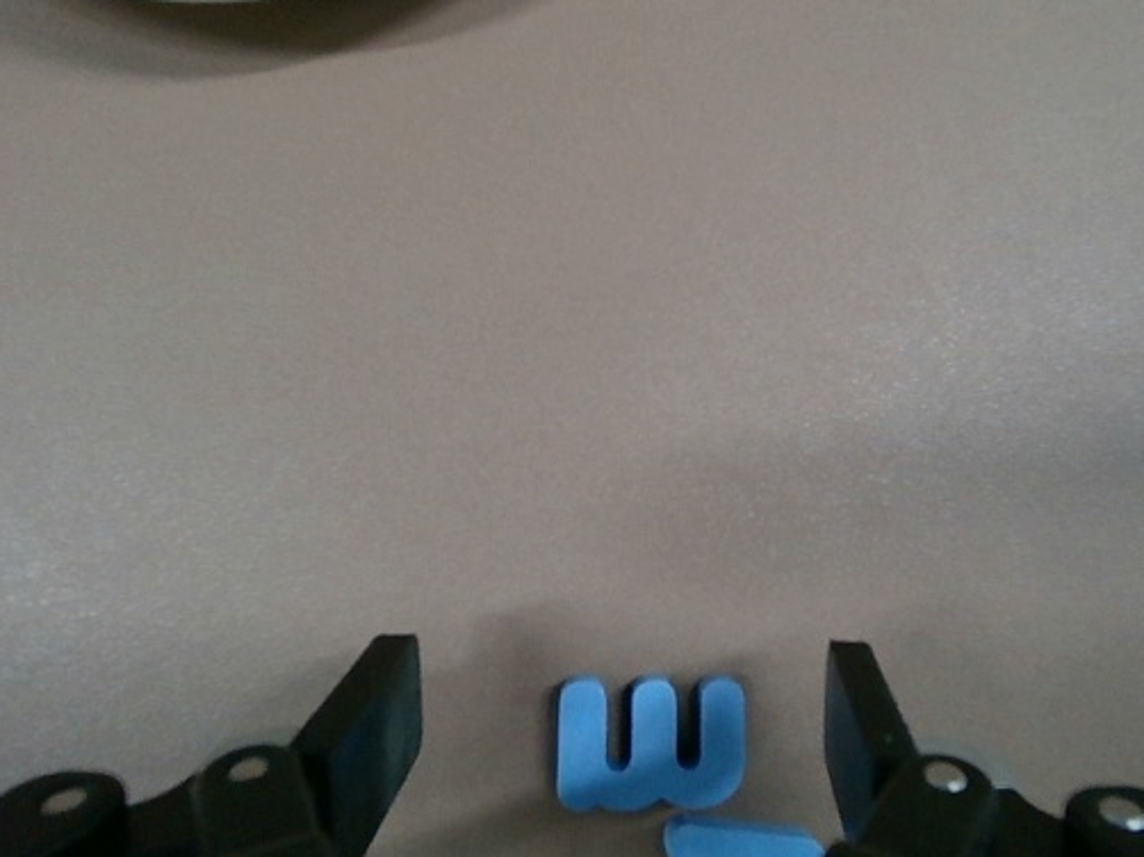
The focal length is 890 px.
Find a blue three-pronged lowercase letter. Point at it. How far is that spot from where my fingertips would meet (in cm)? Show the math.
Where the fingertips would meet: pixel (621, 699), depth ≈ 16.4 cm
Blue three-pronged lowercase letter: pixel (650, 744), depth ≈ 17.3 cm
Forward = object depth - fingertip depth = 17.3 - 16.4 = 0.9 cm
Right of the fingertips ≈ 0.5 cm
Down from the fingertips ≈ 1.2 cm
Straight-line distance = sqrt(forward^2 + right^2 + down^2) = sqrt(0.9^2 + 0.5^2 + 1.2^2) = 1.6 cm
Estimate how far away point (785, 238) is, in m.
0.201
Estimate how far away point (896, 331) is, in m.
0.201
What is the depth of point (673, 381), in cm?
19.3
